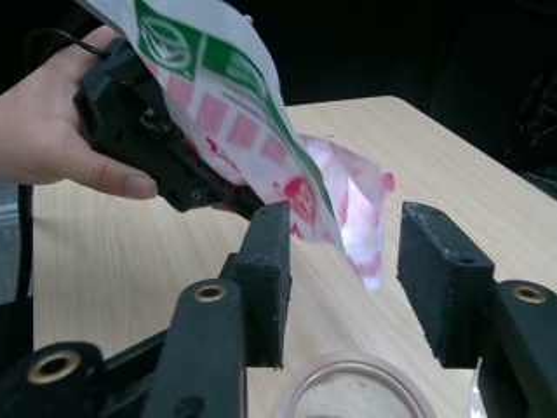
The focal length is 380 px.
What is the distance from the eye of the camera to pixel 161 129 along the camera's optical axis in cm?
21.0

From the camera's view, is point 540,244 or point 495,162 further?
point 495,162

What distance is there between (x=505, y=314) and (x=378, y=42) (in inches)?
67.09

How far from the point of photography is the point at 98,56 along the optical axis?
0.713 ft

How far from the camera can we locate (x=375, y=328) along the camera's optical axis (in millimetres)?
313

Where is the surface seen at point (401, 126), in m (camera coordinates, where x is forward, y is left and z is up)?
(0.619, -0.206, 0.139)

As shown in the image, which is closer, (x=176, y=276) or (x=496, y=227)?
(x=176, y=276)

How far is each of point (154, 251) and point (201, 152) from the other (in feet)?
0.617

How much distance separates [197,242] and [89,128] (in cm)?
18.6

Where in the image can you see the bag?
(328, 190)

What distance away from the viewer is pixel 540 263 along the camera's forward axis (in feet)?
1.268

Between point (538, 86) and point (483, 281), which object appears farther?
point (538, 86)

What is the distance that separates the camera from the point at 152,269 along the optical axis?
353mm

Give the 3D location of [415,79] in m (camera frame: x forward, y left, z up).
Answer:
(1.574, -0.587, 0.557)

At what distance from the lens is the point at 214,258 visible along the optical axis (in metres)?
0.366

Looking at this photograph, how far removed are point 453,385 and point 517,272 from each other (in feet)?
0.546

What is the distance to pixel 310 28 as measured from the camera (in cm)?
137.5

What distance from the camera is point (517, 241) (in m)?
0.413
